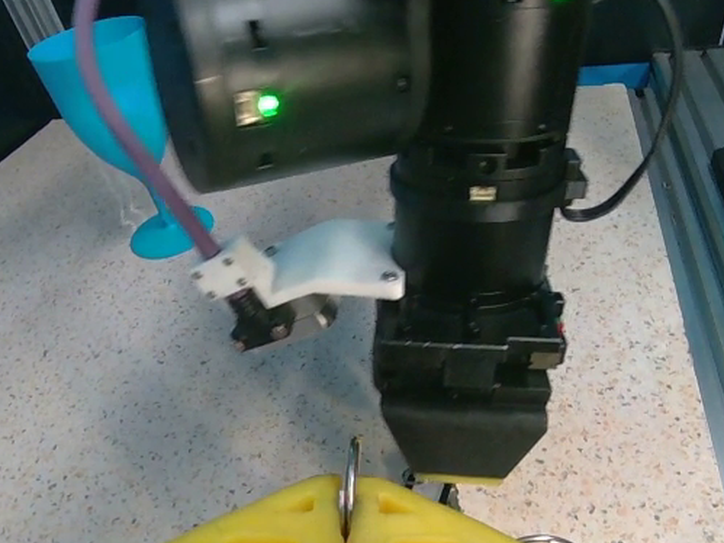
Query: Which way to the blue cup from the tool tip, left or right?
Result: left
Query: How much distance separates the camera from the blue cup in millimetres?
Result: 363
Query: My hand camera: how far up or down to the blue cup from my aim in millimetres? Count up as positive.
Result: 54
